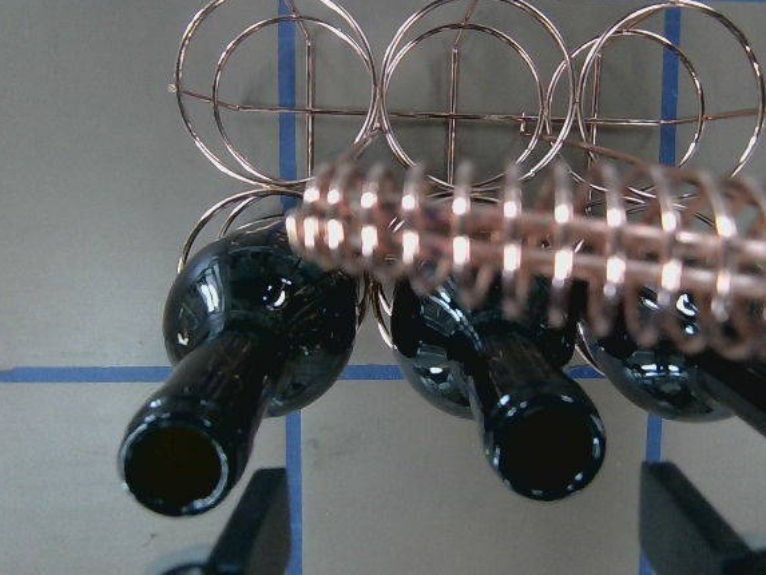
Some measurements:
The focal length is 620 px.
Input: Would you say the bottle at pixel x=280, y=341 is left or right of the gripper? Return JSON.
Output: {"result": "left"}
Input: Along the approach vector, what's the offset from the TCP to the bottle at pixel x=280, y=341, in cm? Roughly is fine. Return JSON.
Output: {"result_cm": 4}
